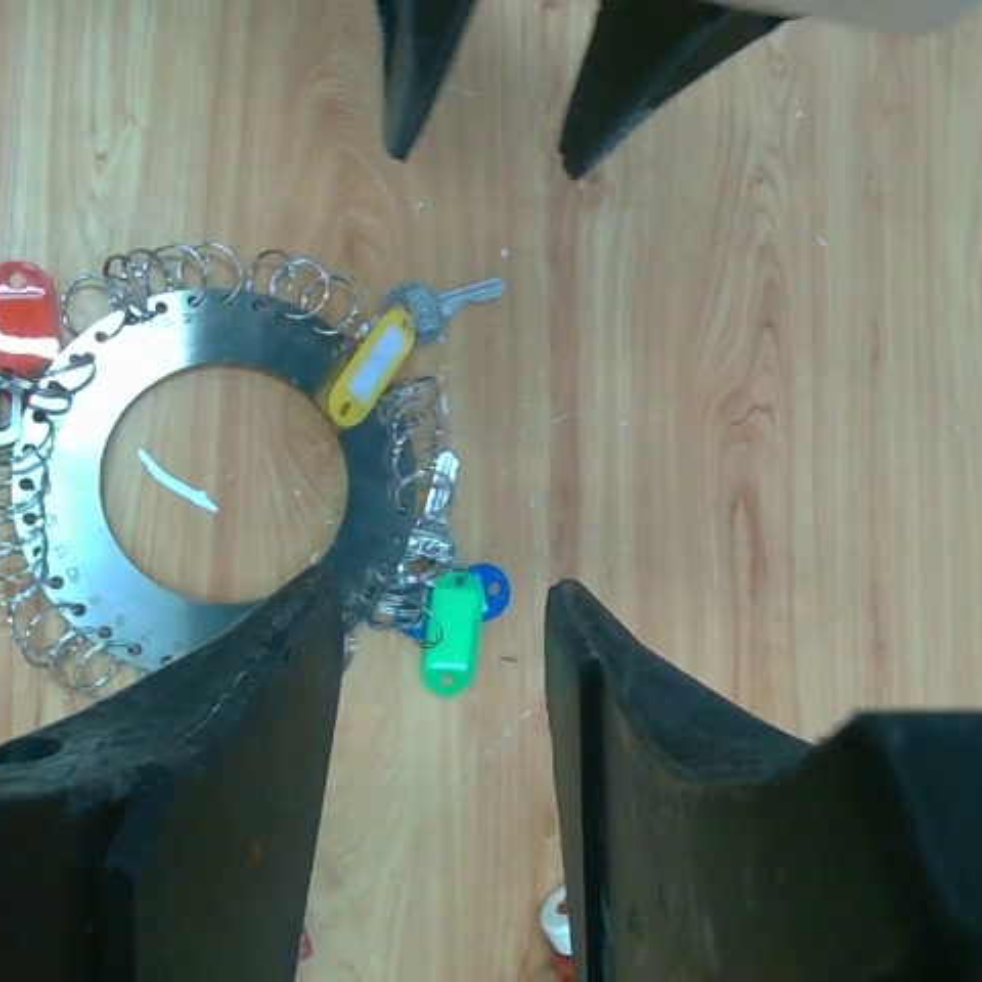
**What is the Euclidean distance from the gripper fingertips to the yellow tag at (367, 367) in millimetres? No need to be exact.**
approx. 185 millimeters

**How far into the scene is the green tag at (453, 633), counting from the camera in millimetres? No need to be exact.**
approx. 340 millimeters

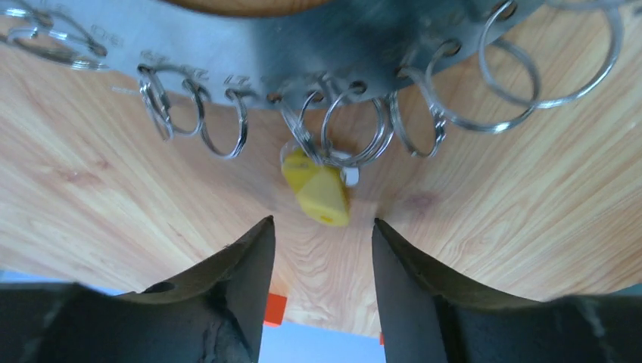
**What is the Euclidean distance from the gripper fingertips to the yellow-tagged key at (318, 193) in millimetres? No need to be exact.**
approx. 26 millimeters

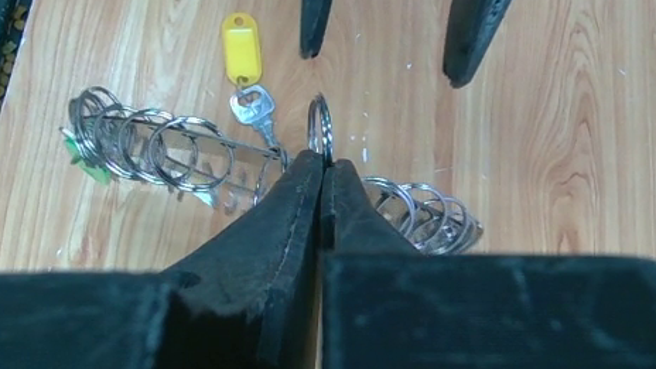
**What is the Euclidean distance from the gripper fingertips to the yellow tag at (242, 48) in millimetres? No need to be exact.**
approx. 243 millimeters

